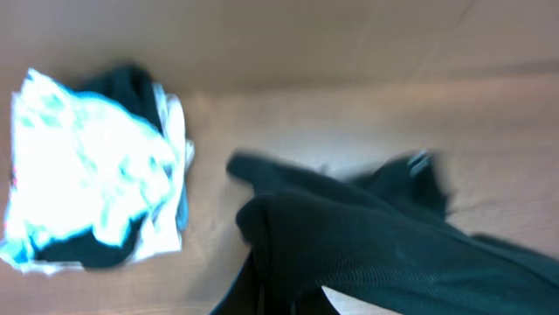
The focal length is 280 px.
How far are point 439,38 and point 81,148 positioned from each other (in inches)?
22.12

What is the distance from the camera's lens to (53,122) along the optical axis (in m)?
0.374

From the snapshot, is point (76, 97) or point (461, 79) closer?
point (76, 97)

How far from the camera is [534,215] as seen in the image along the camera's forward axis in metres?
0.494

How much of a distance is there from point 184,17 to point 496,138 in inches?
23.05

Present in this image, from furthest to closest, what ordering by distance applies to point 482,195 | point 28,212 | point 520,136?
point 520,136
point 482,195
point 28,212

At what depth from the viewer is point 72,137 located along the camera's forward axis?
377 mm

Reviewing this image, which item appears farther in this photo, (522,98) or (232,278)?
(522,98)

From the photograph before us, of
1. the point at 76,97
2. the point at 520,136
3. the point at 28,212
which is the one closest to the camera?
the point at 28,212

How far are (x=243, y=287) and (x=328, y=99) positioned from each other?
53.2 centimetres

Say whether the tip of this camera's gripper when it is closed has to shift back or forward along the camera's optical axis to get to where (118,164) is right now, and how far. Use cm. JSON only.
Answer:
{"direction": "forward", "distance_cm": 28.1}

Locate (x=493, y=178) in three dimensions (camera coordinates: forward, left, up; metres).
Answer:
(0.515, -0.390, -0.036)

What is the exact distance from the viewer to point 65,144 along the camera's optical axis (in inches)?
14.86

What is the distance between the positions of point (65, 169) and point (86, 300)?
0.220 metres

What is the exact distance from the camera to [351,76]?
54.2 cm

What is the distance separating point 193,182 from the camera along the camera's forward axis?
0.507 meters

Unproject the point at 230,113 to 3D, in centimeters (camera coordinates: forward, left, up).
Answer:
(55.2, 9.7, 8.7)

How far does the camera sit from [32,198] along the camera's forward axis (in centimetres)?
36.2

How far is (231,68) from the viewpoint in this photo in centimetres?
48.0

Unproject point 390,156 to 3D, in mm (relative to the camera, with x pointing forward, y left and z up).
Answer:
(527, -206, 4)

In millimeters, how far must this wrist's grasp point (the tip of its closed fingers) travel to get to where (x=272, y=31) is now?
375

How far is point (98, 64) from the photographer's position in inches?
17.04

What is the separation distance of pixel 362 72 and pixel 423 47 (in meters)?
0.105

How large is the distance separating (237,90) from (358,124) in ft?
0.803

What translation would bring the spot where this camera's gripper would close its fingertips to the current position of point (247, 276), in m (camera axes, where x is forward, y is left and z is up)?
(-0.026, 0.007, 0.005)

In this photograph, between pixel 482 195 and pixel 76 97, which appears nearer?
pixel 76 97

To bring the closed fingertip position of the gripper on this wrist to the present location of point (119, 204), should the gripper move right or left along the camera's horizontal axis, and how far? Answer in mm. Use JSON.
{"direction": "left", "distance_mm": 209}
